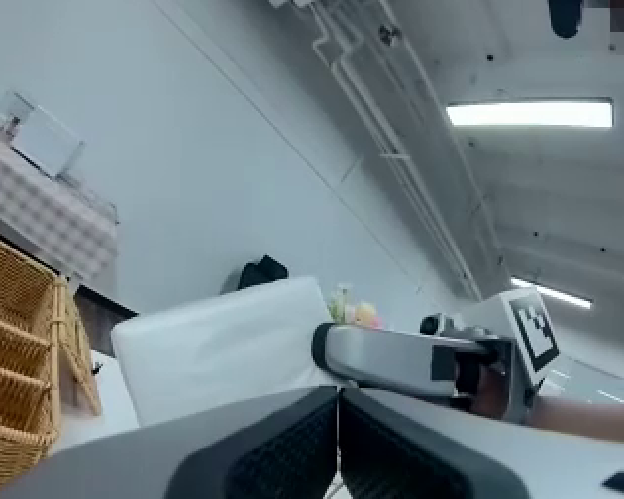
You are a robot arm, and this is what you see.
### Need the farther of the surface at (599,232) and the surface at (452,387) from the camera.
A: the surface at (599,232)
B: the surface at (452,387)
A

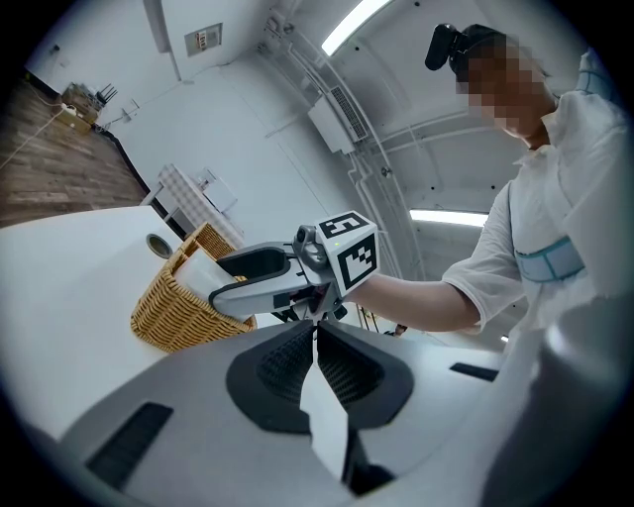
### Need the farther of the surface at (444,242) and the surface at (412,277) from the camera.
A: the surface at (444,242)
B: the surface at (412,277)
B

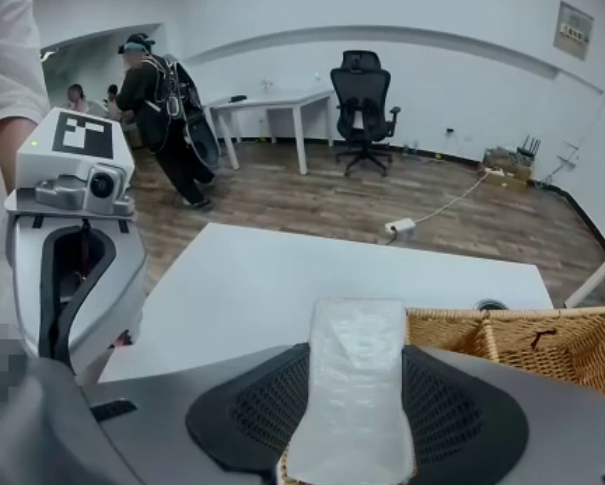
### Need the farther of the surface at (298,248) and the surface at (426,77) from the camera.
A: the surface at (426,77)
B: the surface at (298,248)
A

